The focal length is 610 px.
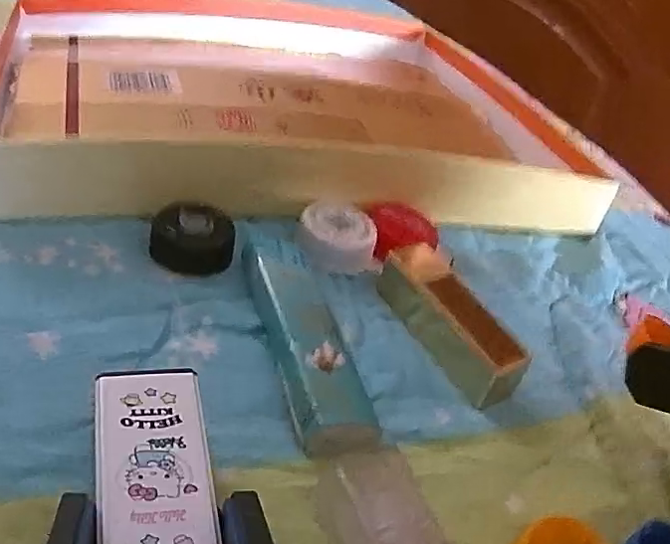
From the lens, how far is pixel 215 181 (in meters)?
0.220

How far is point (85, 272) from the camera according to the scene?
0.187 metres

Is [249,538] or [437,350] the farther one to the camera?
[437,350]

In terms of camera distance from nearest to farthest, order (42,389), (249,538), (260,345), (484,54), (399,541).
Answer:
(249,538), (399,541), (42,389), (260,345), (484,54)

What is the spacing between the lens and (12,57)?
296mm

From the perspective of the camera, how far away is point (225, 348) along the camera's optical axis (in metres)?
0.179

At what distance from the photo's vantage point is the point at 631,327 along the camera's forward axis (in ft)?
0.834

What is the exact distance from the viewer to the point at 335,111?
1.084 feet

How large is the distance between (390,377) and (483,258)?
0.092 m

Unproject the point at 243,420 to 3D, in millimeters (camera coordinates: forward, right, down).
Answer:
(160, -24, 40)

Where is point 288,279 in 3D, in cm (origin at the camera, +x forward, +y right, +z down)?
(19.7, -1.5, 0.3)

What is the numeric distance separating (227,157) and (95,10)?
23.1cm

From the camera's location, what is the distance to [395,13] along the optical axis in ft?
2.198

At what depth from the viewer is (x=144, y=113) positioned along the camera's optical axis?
0.908 ft

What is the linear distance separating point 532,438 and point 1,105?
26.3 centimetres

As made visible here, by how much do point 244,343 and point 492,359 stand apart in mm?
76

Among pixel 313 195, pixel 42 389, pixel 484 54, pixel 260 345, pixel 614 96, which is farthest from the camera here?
pixel 484 54

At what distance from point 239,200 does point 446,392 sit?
0.340 feet

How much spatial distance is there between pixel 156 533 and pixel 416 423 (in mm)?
92

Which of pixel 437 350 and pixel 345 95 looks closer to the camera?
pixel 437 350

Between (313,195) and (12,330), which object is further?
(313,195)

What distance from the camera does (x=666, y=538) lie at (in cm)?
15.5

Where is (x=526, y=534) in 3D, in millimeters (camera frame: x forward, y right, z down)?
(143, 53, 64)
